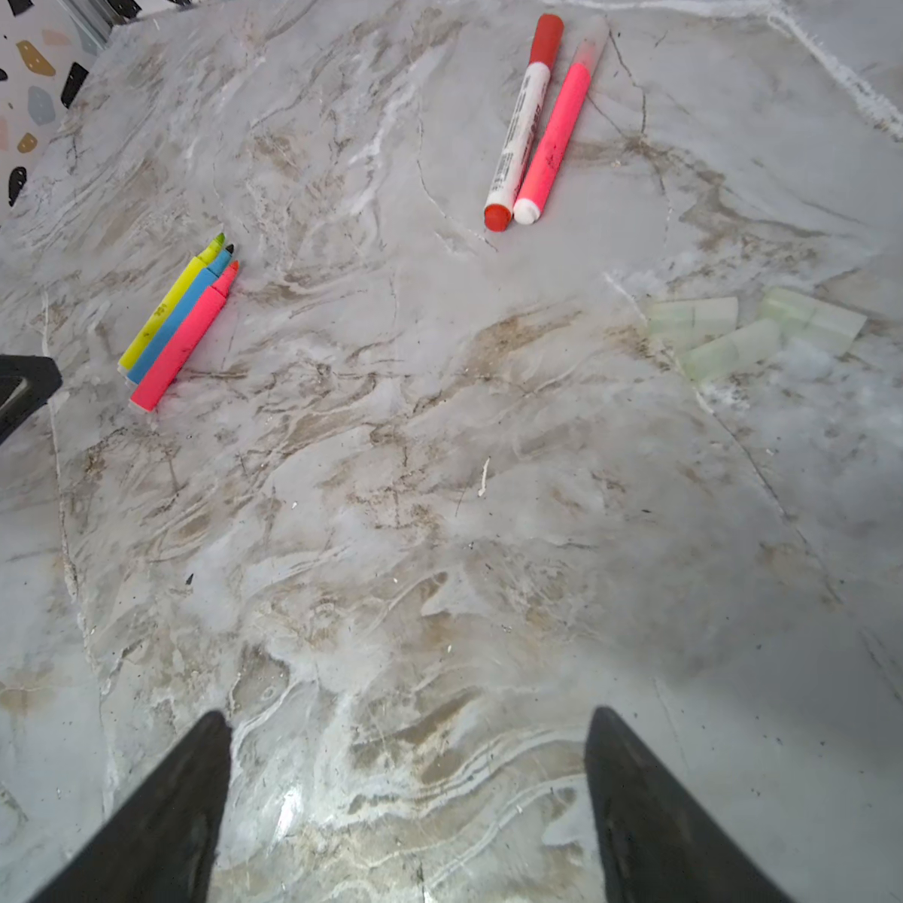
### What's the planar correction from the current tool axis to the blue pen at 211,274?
The horizontal and vertical correction to target the blue pen at 211,274 is 139 mm to the left and 26 mm up.

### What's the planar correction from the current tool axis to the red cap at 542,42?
The horizontal and vertical correction to target the red cap at 542,42 is 88 mm to the right and 156 mm up.

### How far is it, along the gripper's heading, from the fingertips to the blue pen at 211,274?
The forward distance from the fingertips along the gripper's axis to the blue pen at 211,274 is 322 mm.

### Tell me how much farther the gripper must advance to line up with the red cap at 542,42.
In the pointing direction, the distance still to close between the jaws and the red cap at 542,42 is 325 mm.

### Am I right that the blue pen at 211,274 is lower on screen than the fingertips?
No.

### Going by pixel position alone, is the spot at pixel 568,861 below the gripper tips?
Yes.

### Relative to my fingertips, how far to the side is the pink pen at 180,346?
Relative to the jaws, the side-to-side position of the pink pen at 180,346 is 156 mm to the left.

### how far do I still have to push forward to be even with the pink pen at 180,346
Along where the gripper points, the separation between its tips and the pink pen at 180,346 is 289 mm.

